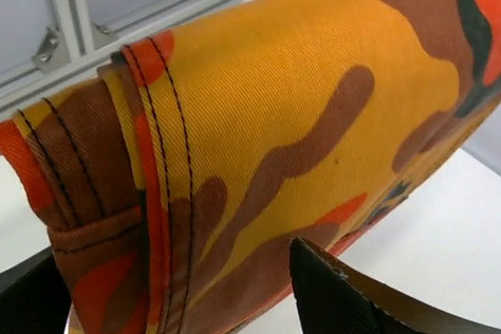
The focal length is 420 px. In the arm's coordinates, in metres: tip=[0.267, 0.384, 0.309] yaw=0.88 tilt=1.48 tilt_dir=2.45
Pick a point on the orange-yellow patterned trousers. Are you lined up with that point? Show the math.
Orange-yellow patterned trousers: pixel (256, 143)
Where the gripper would land, going straight down: (181, 245)
Offset right in the image ≈ 0.017 m
Offset up in the image ≈ 0.004 m
Image right, in the arm's axes = (cos(yaw), sin(yaw)) = (cos(0.88), sin(0.88)) = (0.637, 0.771)
Image up, in the arm's axes = (-sin(yaw), cos(yaw)) = (-0.771, 0.637)
Move = offset right × image right + offset up × image up = 0.017 × (0.637, 0.771) + 0.004 × (-0.771, 0.637) = (0.008, 0.016) m
New position = tip + move = (0.267, 0.384) + (0.008, 0.016) = (0.275, 0.400) m
Length of the move = √(0.008² + 0.016²) = 0.018 m
Lined up (within 0.02 m)? 0.018 < 0.02, so yes
